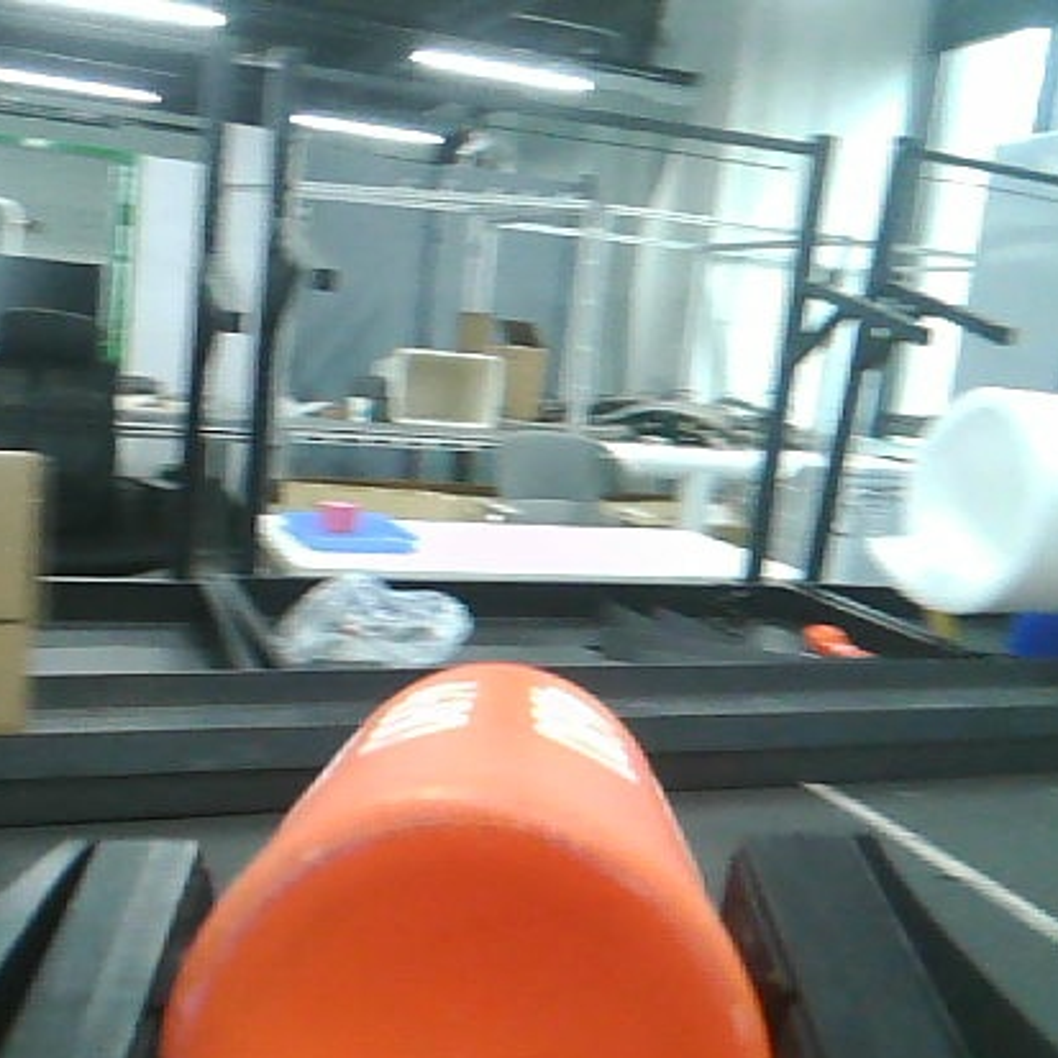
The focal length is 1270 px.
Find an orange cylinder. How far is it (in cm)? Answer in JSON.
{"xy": [472, 1000], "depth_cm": 10.5}
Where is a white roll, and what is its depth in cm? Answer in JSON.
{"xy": [1054, 500], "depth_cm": 163.1}
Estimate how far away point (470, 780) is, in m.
0.111
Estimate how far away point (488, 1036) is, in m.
0.105
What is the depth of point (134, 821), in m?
0.948
